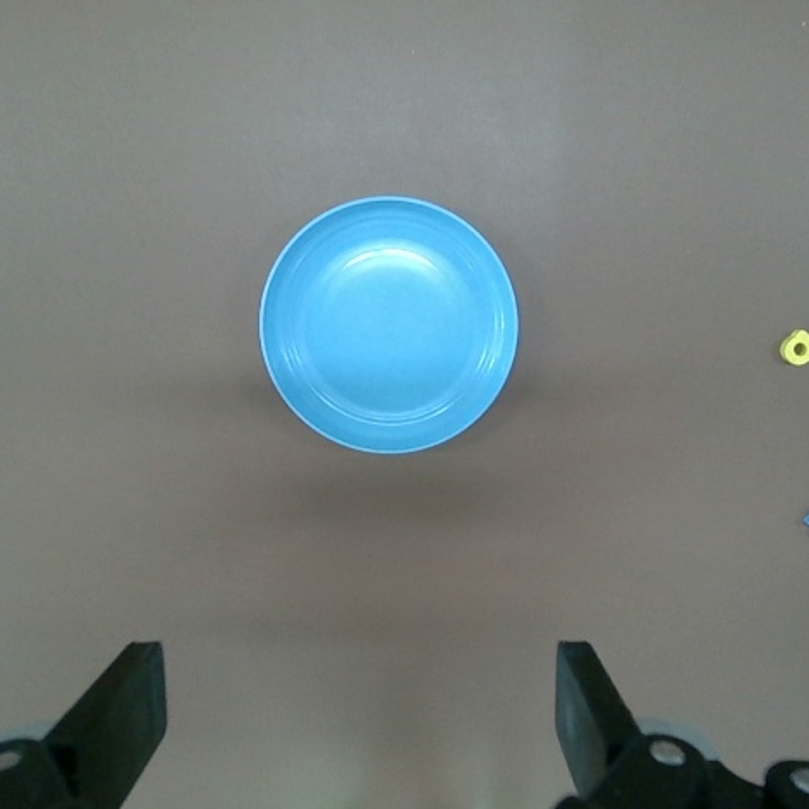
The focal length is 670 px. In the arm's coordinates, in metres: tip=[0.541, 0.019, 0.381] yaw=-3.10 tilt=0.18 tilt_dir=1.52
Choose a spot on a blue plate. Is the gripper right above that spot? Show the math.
Blue plate: pixel (389, 323)
Where the gripper would land: (397, 357)
Offset right in the image: about -0.007 m
Offset up in the image: about 0.026 m
Image right, in the arm's axes = (cos(yaw), sin(yaw)) = (cos(-3.10), sin(-3.10)) = (-0.999, -0.042)
Image up, in the arm's axes = (-sin(yaw), cos(yaw)) = (0.042, -0.999)
Move = offset right * image right + offset up * image up = -0.007 * (-0.999, -0.042) + 0.026 * (0.042, -0.999) = (0.008, -0.026) m
Target = tip + move = (0.541, 0.019) + (0.008, -0.026) = (0.549, -0.007) m
Distance to move = sqrt(0.008^2 + (-0.026)^2) = 0.027 m
Lined up (within 0.02 m)? 0.027 >= 0.02, so no
